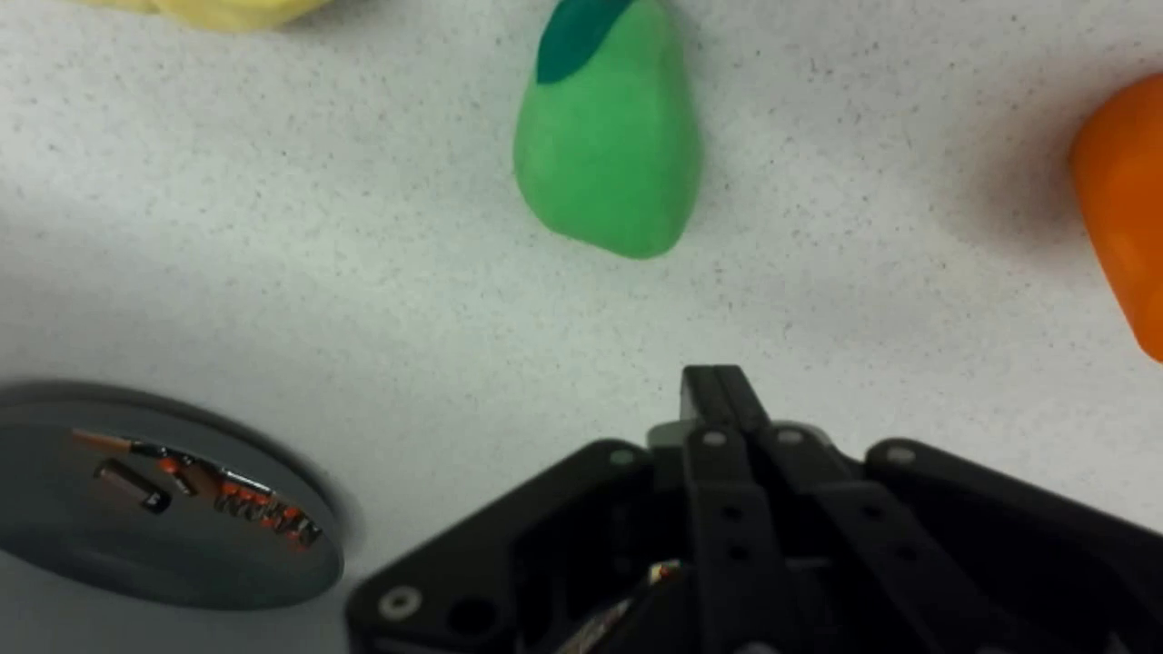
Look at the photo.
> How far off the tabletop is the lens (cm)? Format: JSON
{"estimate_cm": 22.6}
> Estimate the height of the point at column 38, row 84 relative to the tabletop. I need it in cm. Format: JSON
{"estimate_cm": 0.0}
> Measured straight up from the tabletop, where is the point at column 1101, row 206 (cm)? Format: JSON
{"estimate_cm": 3.9}
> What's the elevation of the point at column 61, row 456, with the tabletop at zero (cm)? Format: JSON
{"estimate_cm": 1.8}
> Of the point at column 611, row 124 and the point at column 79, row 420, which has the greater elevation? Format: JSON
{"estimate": "point at column 611, row 124"}
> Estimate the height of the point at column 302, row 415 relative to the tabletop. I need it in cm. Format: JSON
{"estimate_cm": 0.0}
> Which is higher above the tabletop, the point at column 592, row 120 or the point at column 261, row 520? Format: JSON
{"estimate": "point at column 592, row 120"}
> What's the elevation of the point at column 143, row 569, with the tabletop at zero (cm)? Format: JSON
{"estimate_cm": 2.9}
